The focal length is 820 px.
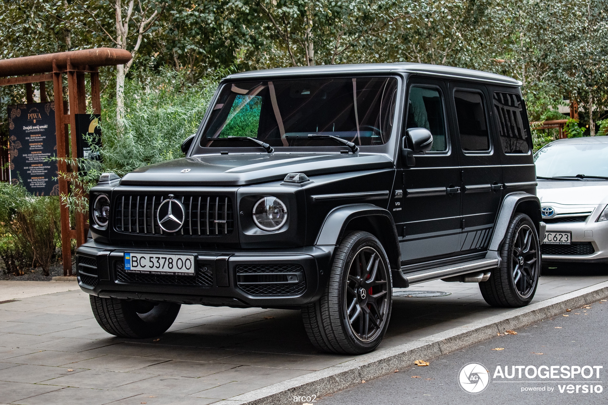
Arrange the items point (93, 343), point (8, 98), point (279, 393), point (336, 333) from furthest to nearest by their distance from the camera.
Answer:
point (8, 98), point (93, 343), point (336, 333), point (279, 393)

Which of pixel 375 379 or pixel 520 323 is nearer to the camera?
pixel 375 379

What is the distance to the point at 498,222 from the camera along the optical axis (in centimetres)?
768

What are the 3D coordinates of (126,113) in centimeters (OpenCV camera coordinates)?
(-236, -119, 1091)

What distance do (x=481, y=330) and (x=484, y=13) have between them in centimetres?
1849

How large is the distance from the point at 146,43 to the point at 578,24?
1325 centimetres

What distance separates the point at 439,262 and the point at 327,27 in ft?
56.3

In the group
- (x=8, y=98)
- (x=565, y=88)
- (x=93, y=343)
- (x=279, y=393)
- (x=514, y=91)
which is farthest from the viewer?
(x=565, y=88)

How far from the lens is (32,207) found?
1134cm

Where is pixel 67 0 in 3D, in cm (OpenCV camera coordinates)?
(-578, -494, 1998)

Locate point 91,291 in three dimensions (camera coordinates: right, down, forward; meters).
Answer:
(-1.52, 0.63, 5.86)

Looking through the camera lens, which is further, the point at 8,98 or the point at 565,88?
the point at 565,88

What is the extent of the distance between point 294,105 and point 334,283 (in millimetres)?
1884

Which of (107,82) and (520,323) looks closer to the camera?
(520,323)

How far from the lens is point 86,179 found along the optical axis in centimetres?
1031

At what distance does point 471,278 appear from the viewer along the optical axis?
23.6ft

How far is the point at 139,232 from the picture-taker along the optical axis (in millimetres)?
5680

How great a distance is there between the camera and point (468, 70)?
7789mm

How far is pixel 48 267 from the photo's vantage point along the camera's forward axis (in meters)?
11.5

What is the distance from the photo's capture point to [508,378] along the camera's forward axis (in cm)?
543

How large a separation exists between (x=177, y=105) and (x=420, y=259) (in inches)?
209

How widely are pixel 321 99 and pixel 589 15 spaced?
79.2ft

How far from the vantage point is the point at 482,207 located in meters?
7.51
